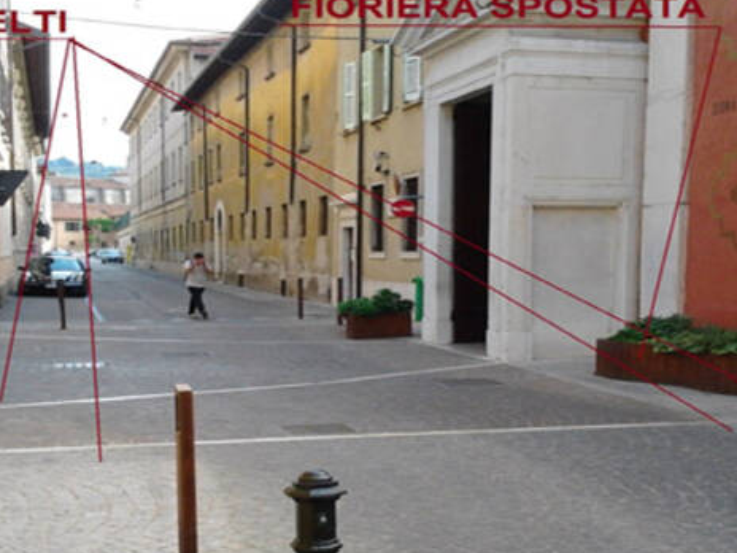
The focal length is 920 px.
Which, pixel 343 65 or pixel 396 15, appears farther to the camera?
pixel 343 65

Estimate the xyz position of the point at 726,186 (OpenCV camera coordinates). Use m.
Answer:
(4.26, -1.07, 10.77)

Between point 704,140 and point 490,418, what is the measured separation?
16.9 ft

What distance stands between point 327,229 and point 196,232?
23.3 meters

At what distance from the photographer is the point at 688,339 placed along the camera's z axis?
33.2 feet

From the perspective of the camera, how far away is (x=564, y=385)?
10.5 m

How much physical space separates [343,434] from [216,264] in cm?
3640

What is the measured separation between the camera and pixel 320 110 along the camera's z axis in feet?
89.0

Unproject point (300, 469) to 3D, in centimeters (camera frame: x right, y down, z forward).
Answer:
(-47, 134, 644)

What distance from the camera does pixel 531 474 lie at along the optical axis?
6.26m

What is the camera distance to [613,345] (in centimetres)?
1093

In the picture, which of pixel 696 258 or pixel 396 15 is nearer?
pixel 696 258

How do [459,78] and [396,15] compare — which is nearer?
[459,78]

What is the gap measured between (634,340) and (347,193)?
13798mm

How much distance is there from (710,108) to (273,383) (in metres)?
6.26

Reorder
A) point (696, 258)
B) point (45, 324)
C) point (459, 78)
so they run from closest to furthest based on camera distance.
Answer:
point (696, 258) < point (459, 78) < point (45, 324)

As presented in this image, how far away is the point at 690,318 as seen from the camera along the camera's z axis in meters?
11.1

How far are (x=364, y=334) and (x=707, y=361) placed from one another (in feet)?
24.8

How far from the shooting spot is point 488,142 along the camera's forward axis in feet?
51.6

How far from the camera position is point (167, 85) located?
5782cm

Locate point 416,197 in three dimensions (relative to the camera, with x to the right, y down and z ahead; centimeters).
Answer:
(90, -145, 1708)

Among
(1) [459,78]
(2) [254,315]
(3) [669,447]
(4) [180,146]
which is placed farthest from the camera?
(4) [180,146]

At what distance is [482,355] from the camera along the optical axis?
13.8 metres
